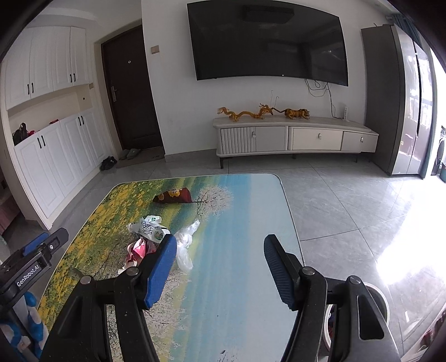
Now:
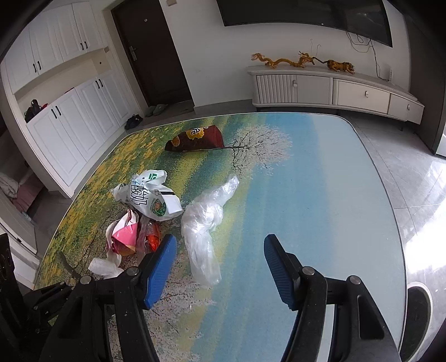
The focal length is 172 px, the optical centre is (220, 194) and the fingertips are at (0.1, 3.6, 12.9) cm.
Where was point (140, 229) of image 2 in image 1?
[148, 247]
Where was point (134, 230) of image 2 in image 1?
[144, 248]
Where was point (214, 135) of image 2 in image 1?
[185, 194]
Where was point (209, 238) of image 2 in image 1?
[186, 250]
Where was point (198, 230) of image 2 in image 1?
[180, 246]
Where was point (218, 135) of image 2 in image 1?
[188, 194]
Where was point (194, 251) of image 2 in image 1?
[179, 256]
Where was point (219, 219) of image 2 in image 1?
[190, 241]
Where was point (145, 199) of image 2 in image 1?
[151, 231]
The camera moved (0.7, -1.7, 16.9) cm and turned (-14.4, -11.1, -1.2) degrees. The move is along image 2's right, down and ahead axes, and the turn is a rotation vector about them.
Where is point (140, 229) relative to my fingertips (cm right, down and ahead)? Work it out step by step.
Match in image 1: (148, 247)
Lens distortion: too large to triangulate
Depth ≈ 16.7 cm
Right of the camera ≈ -8.5 cm
Down from the camera ≈ 3.8 cm
From the fingertips = (right, down, depth) - fingertips = (-8.5, 3.8, 16.7) - (0.1, 3.6, 12.9) = (-8.6, 0.2, 3.8) cm
Between the fingers? no
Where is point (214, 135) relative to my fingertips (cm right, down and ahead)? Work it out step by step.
Match in image 1: (185, 194)
Lens distortion: too large to triangulate
Depth ≈ 25.3 cm
Right of the camera ≈ -0.9 cm
Down from the camera ≈ -8.9 cm
From the fingertips = (right, down, depth) - fingertips = (-0.9, -8.9, 25.3) - (0.1, 3.6, 12.9) = (-1.0, -12.5, 12.4) cm
Between the fingers? no
